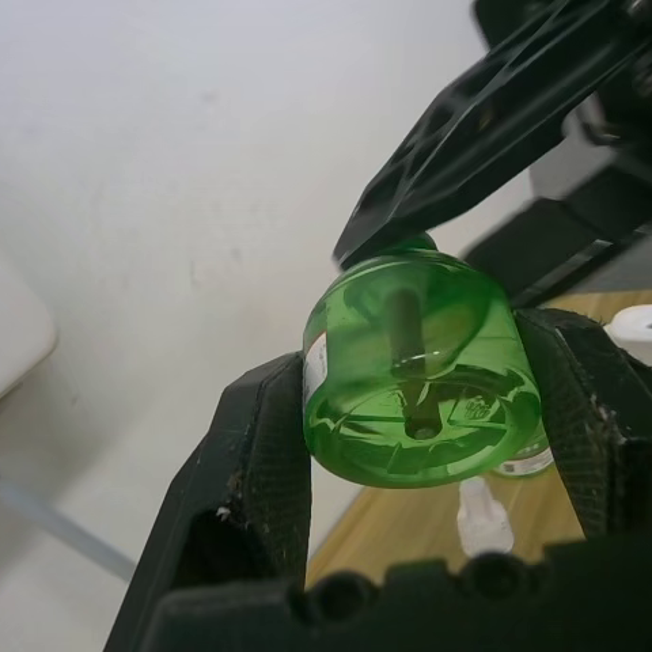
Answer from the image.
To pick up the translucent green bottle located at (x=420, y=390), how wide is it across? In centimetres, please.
Approximately 4.0 cm.
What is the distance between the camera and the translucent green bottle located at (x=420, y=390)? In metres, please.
Approximately 0.090 m.
